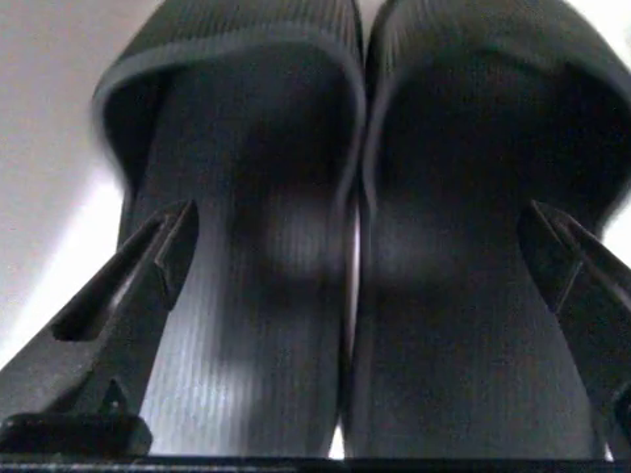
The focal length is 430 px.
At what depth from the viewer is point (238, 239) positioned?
0.163 m

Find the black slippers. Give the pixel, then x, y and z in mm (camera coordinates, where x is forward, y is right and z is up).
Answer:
(242, 263), at (159, -27, -10)

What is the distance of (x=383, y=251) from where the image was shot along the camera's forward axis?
0.168 meters

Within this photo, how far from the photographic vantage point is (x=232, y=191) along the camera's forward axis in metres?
0.166

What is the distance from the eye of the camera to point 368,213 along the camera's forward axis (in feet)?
0.548

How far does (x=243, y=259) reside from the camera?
0.524ft

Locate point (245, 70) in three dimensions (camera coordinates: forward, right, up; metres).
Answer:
(0.169, -0.028, 0.065)

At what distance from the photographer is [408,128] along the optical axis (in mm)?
168

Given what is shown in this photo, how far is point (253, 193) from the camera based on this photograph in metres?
0.167

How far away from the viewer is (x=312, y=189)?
0.166 meters

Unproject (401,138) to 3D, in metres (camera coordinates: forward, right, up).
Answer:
(0.168, 0.034, 0.039)
